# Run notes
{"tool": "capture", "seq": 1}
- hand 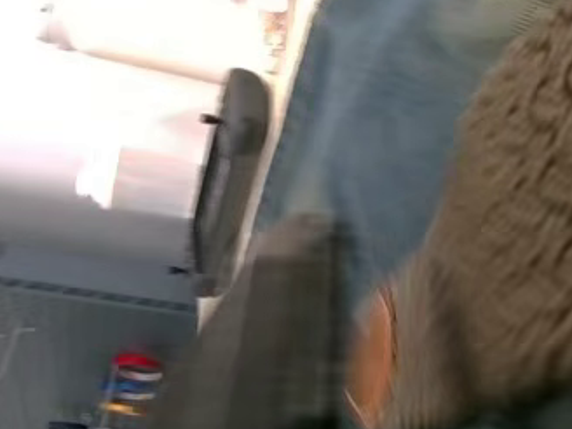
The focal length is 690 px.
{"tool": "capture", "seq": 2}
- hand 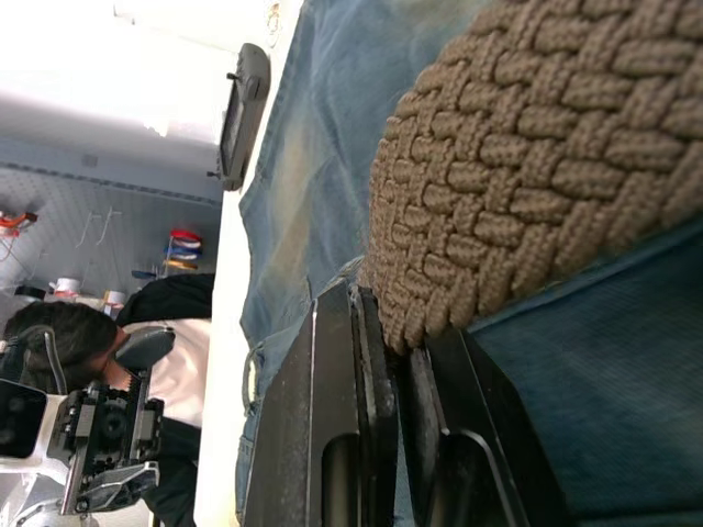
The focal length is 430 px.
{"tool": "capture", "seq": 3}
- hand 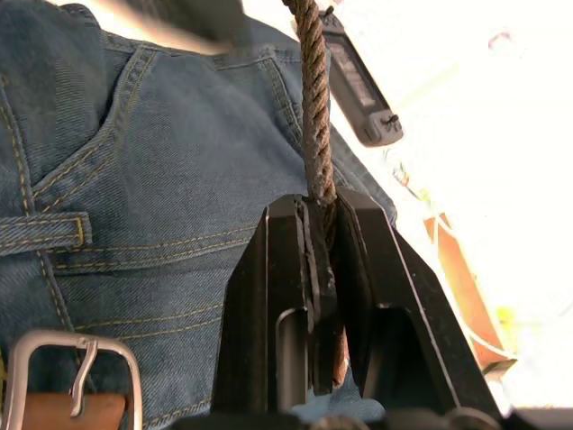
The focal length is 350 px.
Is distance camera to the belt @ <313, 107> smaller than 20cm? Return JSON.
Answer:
{"result": true}
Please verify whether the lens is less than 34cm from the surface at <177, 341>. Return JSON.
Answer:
{"result": true}
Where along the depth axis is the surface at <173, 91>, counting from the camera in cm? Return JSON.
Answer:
{"result_cm": 23.2}
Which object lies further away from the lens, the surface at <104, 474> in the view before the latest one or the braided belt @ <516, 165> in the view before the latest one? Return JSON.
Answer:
{"result": "surface at <104, 474> in the view before the latest one"}
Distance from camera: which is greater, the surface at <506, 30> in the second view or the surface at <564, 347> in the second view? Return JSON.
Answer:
{"result": "surface at <564, 347> in the second view"}
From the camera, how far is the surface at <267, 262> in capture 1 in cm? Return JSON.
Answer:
{"result_cm": 7.4}
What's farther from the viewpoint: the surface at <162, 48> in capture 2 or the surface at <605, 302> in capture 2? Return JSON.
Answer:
{"result": "surface at <162, 48> in capture 2"}
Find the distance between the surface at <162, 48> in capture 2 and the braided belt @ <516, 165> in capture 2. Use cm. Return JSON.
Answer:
{"result_cm": 96.7}
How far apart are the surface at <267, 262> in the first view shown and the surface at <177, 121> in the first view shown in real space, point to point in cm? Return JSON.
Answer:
{"result_cm": 88.2}
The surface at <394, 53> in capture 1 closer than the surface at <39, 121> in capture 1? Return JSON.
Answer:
{"result": true}
